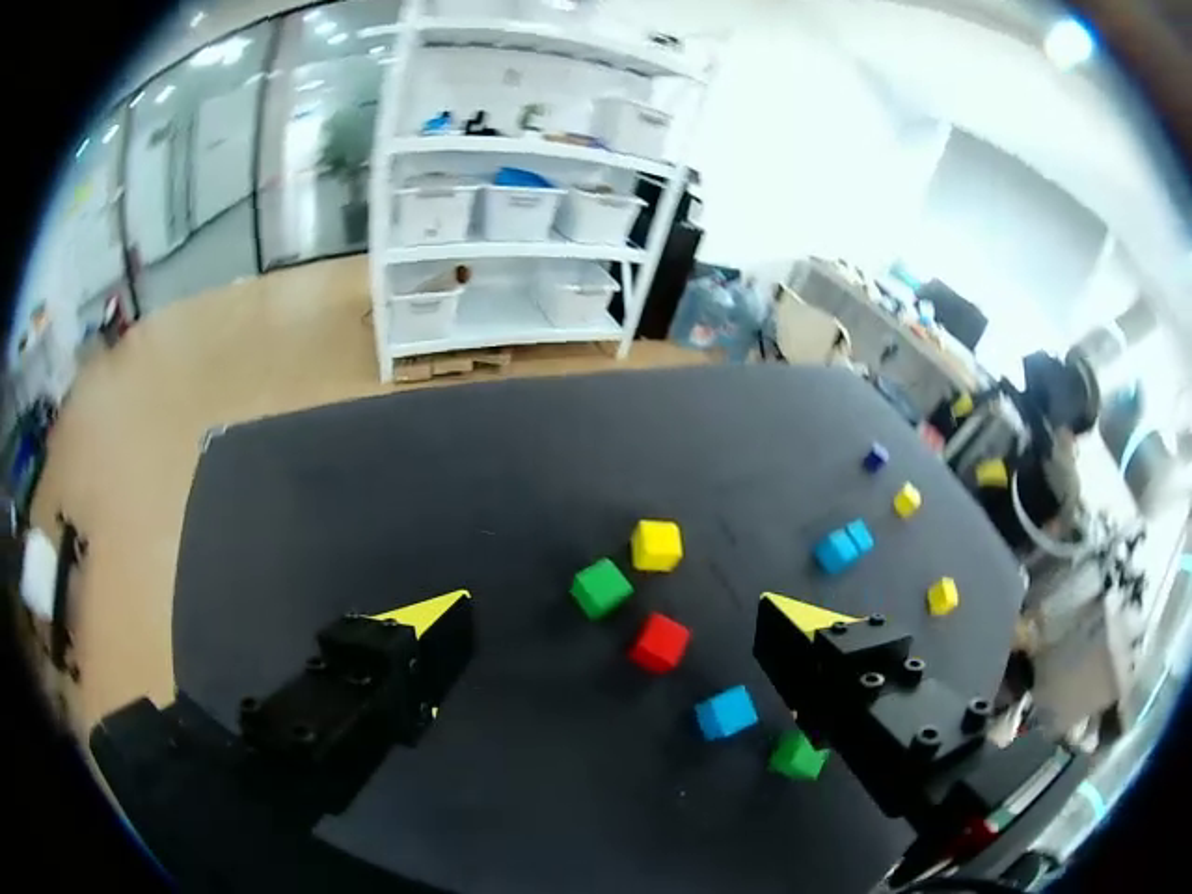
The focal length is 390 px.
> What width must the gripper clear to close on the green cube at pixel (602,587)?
Just about 3.8 cm.
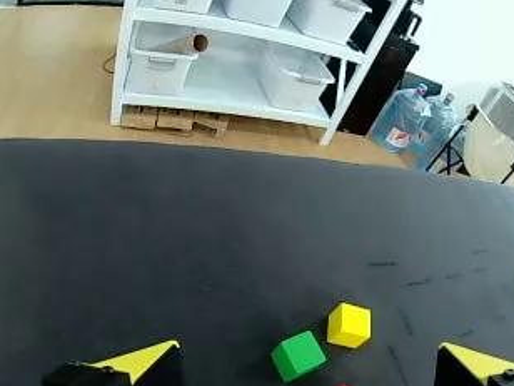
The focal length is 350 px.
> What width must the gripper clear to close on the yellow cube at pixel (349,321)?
Just about 3.9 cm.
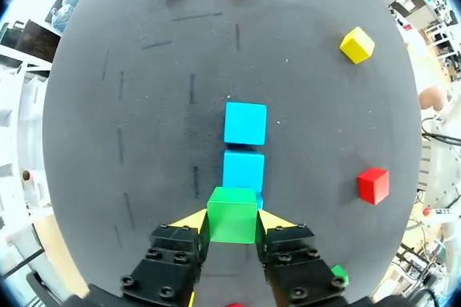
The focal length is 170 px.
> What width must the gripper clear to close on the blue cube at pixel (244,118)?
Just about 3.0 cm.
